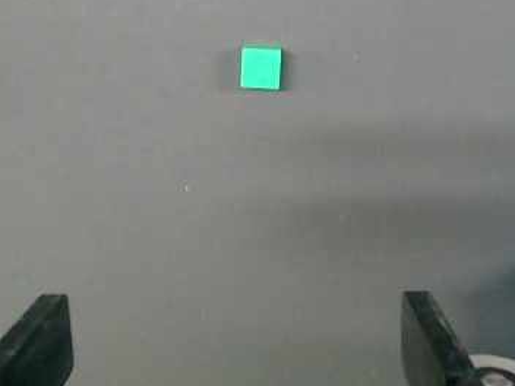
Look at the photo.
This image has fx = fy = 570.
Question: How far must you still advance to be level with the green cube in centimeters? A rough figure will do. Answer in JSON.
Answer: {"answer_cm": 36}

